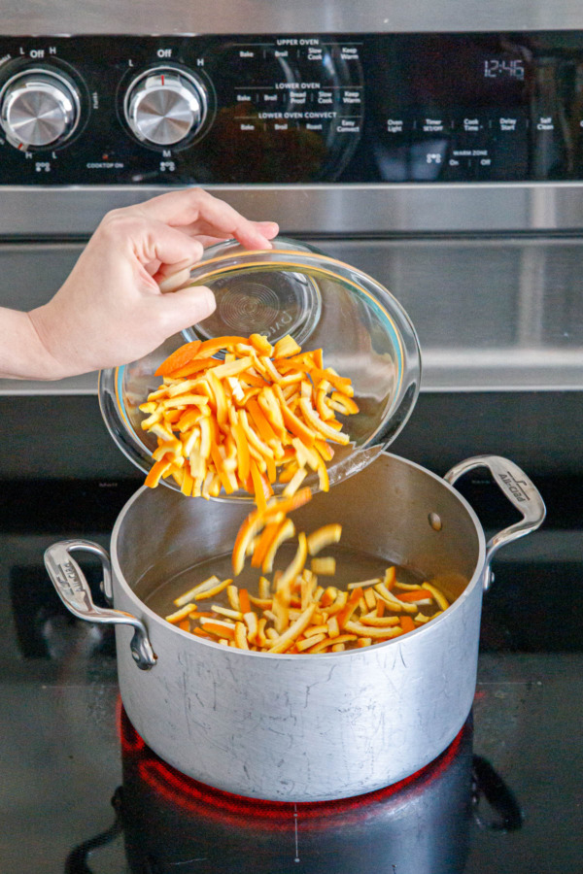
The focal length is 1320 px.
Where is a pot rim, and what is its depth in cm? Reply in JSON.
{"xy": [288, 655], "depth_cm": 67.4}
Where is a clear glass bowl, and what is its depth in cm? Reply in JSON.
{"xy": [303, 316], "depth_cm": 89.8}
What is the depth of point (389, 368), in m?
0.852
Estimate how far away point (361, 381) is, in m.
0.872
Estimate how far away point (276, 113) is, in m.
0.895
